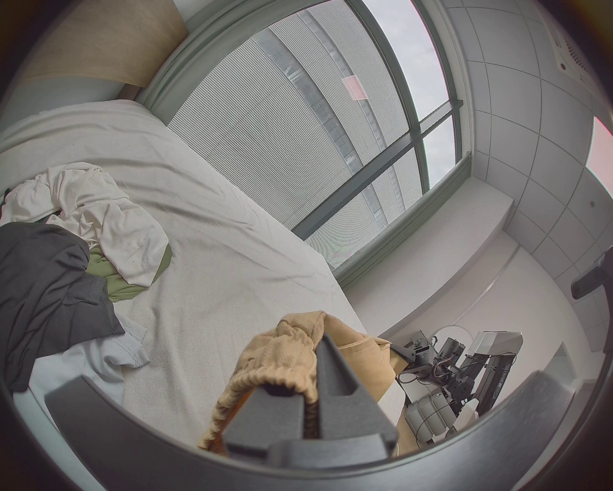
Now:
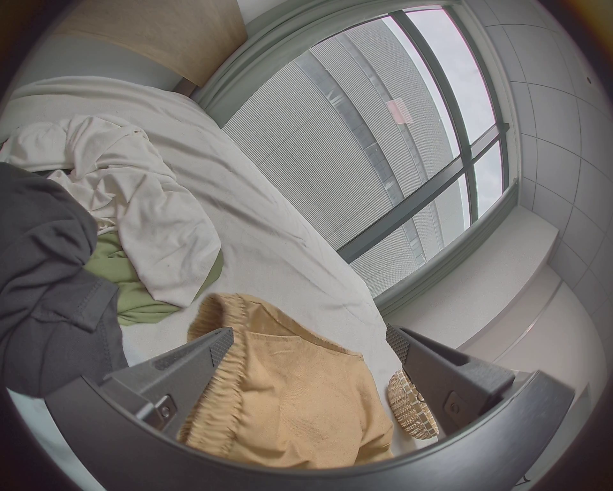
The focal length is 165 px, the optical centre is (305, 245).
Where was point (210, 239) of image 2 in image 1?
[159, 239]
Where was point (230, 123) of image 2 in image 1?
[177, 116]
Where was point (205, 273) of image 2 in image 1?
[158, 263]
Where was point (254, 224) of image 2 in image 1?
[198, 218]
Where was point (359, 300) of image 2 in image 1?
[310, 272]
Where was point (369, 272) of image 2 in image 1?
[326, 246]
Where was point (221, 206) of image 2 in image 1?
[167, 209]
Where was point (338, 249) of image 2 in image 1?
[294, 227]
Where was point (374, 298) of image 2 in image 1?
[335, 270]
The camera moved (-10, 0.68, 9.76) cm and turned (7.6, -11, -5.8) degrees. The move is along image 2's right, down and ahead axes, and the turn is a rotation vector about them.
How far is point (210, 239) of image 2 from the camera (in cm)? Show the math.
Same point in image 1: (159, 239)
Lens distortion: too large to triangulate
Depth ≈ 22.2 cm
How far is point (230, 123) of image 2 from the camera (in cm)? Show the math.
Same point in image 1: (177, 116)
Lens distortion: too large to triangulate
Depth ≈ 81.3 cm
